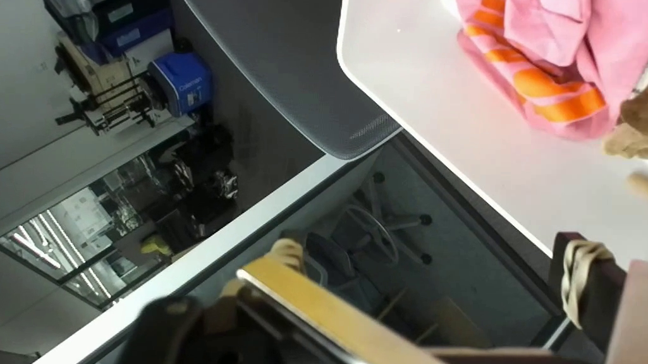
Is the camera closer to the point at (609, 38) than to the point at (224, 131)? Yes or no? yes
How far is it from the point at (19, 198) over to the point at (51, 274)? In m, please. Answer in a sentence. Between the point at (19, 198) and the point at (51, 274), the distance is 0.87 m.
Let me know the depth of the point at (138, 270). In m, please. Answer in a sentence. The point at (138, 270) is at a depth of 5.29 m.
What's the as-the-crow-flies distance from the point at (224, 131) to the point at (129, 256)? In m, please. Answer in a sentence. The distance from the point at (224, 131) to the point at (129, 256) is 1.75 m.
How far into the scene is the point at (19, 198), counting from the camera? In m, please. Answer in a sentence. The point at (19, 198) sits 4.73 m from the camera.
Estimate the distance between the camera and the point at (129, 256). In m, please. Answer in a sentence. Measured from the camera, the point at (129, 256) is 5.25 m away.
How far is the point at (51, 274) from me, looking through this camera? In m, please. Answer in a sentence. In camera coordinates, the point at (51, 274) has a depth of 5.01 m.
